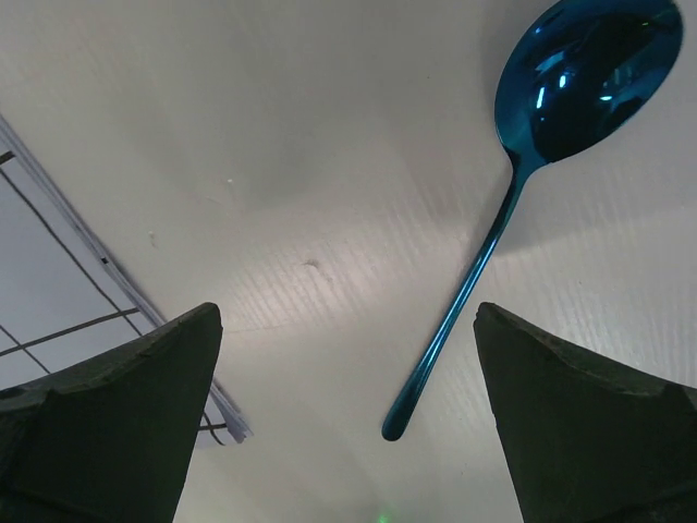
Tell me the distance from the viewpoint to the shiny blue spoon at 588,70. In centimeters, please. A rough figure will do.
~10 cm
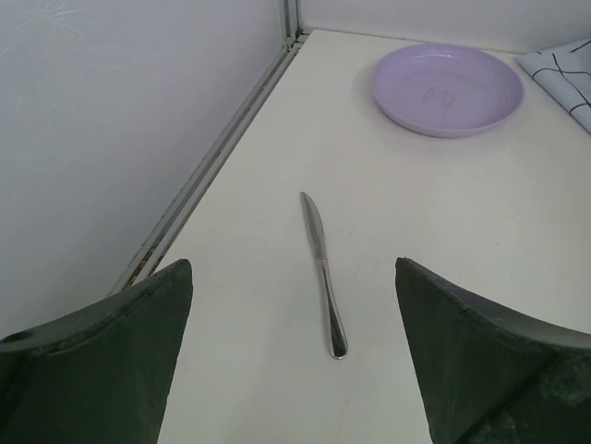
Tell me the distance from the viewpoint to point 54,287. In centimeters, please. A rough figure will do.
~34 cm
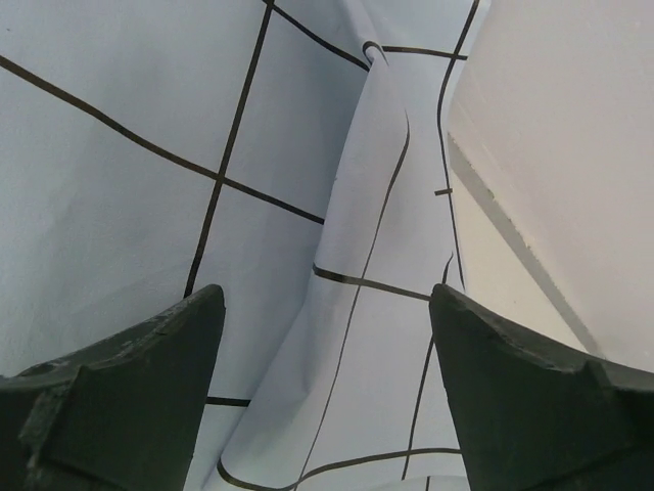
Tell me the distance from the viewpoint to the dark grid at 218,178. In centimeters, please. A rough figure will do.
~15 cm
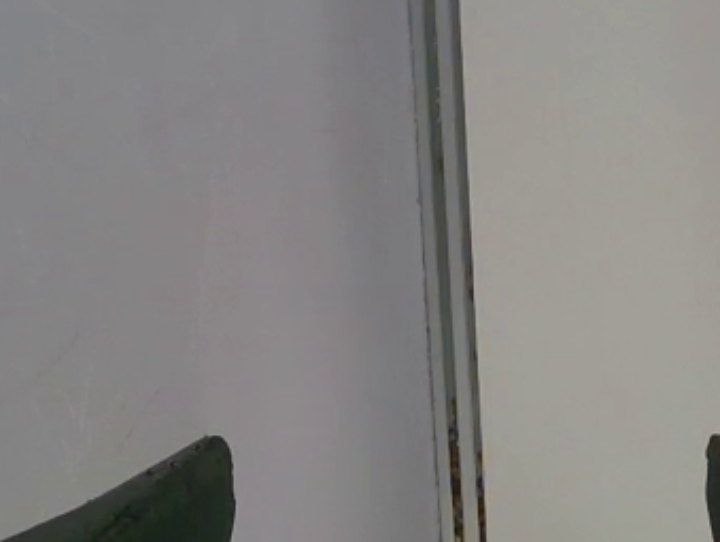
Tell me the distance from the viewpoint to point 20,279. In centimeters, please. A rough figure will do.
~35 cm
